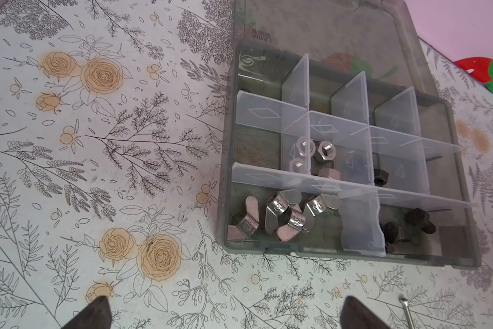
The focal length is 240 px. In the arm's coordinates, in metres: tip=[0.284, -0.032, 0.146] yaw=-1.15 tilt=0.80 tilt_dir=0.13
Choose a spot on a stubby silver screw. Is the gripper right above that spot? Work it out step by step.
Stubby silver screw: pixel (403, 299)
Where the gripper would land: (188, 272)
Offset right in the picture ≈ 0.249 m
Offset up in the picture ≈ -0.035 m
Picture right, in the arm's axes = (cos(yaw), sin(yaw)) = (cos(-1.15), sin(-1.15)) = (0.408, -0.913)
Picture up, in the arm's axes = (-sin(yaw), cos(yaw)) = (0.913, 0.408)
Move = offset right × picture right + offset up × picture up = 0.249 × (0.408, -0.913) + (-0.035) × (0.913, 0.408) = (0.070, -0.242) m
Goal = tip + move = (0.284, -0.032) + (0.070, -0.242) = (0.354, -0.274) m
Distance to move = √(0.070² + (-0.242)²) = 0.252 m
Lined up (within 0.02 m)? 0.252 ≥ 0.02, so no
